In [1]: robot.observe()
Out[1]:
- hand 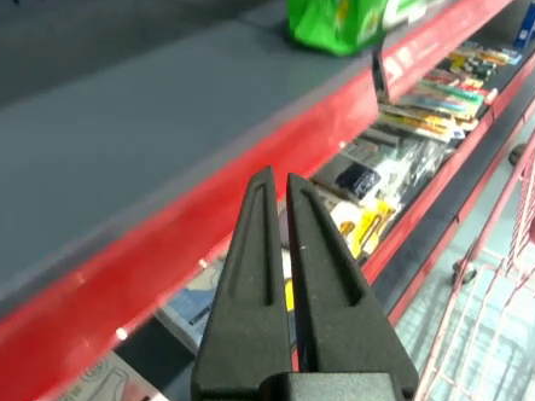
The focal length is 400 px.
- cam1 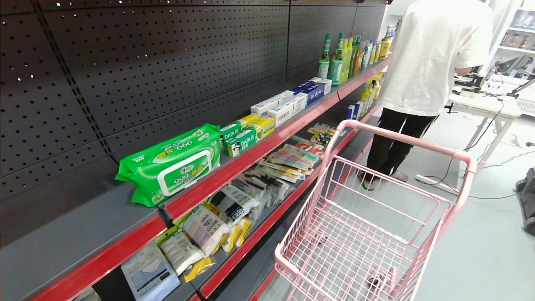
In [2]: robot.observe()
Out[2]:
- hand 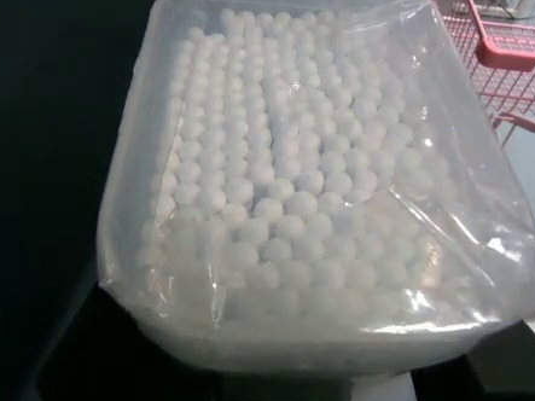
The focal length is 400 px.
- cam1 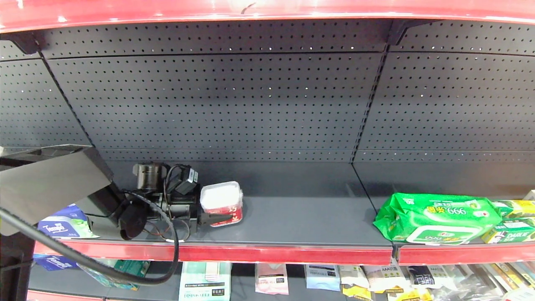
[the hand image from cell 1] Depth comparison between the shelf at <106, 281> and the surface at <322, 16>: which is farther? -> The surface at <322, 16> lies farther out.
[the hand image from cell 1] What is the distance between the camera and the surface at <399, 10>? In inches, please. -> Its depth is about 12.3 inches.
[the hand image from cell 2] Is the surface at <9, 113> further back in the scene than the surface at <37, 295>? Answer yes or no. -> Yes
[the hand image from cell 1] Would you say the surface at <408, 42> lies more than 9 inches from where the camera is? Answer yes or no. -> Yes
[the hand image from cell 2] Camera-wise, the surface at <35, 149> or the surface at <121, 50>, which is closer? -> The surface at <35, 149>, I think.
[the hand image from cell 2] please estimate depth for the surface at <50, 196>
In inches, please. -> I'd say 7.2 inches.
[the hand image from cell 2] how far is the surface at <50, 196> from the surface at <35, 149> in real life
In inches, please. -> I'd say 1.4 inches.
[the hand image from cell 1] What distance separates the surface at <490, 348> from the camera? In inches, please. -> 42.7 inches.
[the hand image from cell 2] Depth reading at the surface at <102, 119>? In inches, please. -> The camera is 8.5 inches from the surface at <102, 119>.
